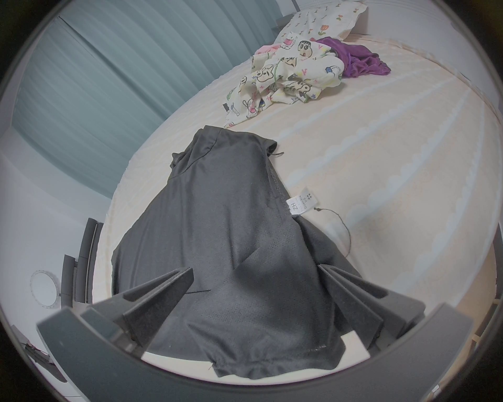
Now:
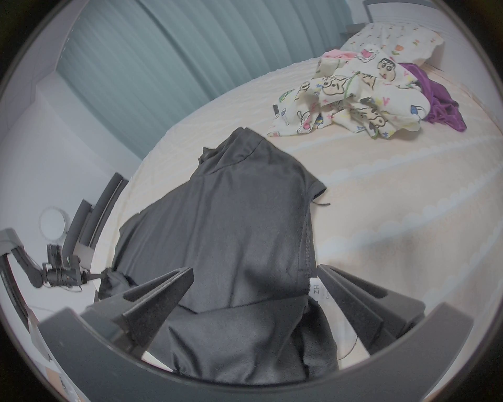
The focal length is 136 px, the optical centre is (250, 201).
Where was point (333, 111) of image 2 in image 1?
[270, 93]
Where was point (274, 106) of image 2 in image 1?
[224, 105]
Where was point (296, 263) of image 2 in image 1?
[272, 198]
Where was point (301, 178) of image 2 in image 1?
[257, 143]
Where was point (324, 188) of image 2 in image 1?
[274, 143]
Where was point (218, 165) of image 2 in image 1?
[190, 161]
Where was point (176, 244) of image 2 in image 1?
[170, 237]
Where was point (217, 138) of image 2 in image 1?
[181, 145]
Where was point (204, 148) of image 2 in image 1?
[173, 154]
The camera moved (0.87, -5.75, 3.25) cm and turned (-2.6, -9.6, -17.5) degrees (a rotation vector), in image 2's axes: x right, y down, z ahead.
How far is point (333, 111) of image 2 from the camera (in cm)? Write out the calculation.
Match in image 1: (270, 93)
Lens distortion: too large to triangulate
Depth by eye ≈ 17.8 cm
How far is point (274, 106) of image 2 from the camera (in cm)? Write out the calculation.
Match in image 1: (224, 105)
Lens distortion: too large to triangulate
Depth by eye ≈ 28.4 cm
